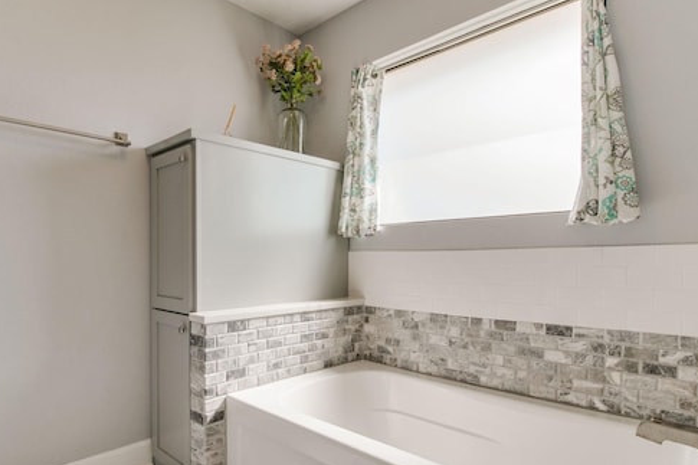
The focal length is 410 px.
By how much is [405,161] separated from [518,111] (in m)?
0.63

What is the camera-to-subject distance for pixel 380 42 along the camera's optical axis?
243 centimetres

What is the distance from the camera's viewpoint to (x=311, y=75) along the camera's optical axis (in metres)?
2.53

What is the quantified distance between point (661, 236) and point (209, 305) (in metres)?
1.78

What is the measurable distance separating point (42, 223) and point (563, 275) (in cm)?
224

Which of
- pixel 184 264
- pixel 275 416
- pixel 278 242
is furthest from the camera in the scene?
pixel 278 242

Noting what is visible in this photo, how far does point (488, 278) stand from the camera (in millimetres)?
1957

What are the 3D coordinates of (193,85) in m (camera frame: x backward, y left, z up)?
(-2.25, 0.89, 0.83)

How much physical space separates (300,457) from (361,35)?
7.51 ft

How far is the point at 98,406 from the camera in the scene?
1.80 meters

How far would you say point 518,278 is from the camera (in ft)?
6.15

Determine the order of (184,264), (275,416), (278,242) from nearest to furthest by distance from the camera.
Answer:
1. (275,416)
2. (184,264)
3. (278,242)

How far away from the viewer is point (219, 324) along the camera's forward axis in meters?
1.70

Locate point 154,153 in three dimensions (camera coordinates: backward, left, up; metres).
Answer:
(-1.99, 0.99, 0.40)

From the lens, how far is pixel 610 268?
5.48 feet

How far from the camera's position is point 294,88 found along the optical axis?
8.16 feet

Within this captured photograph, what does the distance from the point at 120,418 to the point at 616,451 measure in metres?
2.09

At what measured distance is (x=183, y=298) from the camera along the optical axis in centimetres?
179

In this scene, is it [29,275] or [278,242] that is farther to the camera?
[278,242]

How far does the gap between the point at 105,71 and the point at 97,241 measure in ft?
2.73

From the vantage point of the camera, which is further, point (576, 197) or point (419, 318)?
point (419, 318)

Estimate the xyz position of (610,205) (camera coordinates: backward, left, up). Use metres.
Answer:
(-1.59, -0.93, 0.09)
